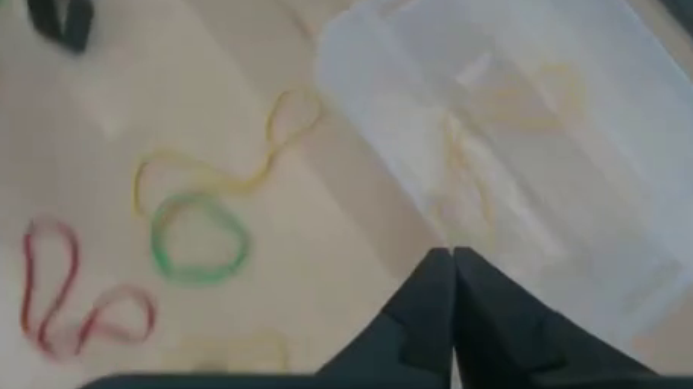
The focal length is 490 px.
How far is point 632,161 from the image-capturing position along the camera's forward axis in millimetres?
284

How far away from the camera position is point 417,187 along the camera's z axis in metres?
0.301

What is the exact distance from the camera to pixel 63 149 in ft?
1.092

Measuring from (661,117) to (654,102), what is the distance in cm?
1.0

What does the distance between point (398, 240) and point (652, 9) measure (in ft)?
0.702

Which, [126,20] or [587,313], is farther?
[126,20]

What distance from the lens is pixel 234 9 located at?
0.324m

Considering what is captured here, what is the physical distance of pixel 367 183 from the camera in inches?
12.03

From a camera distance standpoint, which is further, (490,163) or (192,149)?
(192,149)

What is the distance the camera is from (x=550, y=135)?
0.291 m

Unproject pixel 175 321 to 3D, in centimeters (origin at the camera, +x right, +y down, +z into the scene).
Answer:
(-10.4, 7.8, 31.6)

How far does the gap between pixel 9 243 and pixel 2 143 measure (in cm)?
6.5

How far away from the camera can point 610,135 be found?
0.286 metres

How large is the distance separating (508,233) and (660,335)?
10.8 cm

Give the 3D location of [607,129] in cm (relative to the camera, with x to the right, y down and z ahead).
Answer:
(15.9, -3.9, 28.7)

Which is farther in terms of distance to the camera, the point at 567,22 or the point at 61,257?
the point at 61,257

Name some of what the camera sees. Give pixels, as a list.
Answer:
- clear bin (550, 173)

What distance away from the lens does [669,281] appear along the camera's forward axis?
0.908ft
